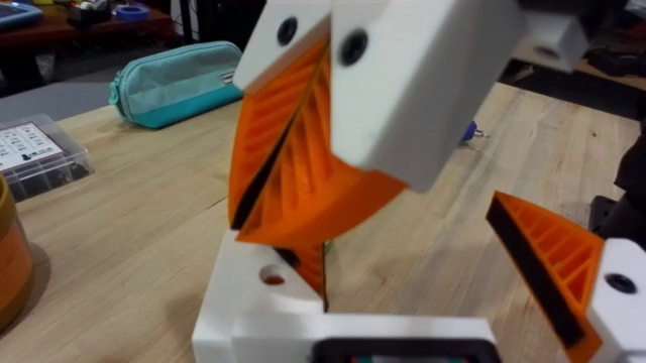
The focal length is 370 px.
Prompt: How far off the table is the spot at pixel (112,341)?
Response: 0.0 cm

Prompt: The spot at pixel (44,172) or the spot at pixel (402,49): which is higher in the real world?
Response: The spot at pixel (402,49)

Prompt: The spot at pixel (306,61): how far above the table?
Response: 24.8 cm

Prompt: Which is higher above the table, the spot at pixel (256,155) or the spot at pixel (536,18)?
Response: The spot at pixel (536,18)

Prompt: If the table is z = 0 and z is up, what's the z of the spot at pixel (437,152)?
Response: 23.8 cm

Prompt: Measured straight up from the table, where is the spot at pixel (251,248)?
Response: 20.4 cm

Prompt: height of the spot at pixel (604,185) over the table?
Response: 0.0 cm

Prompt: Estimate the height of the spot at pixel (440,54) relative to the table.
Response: 26.4 cm

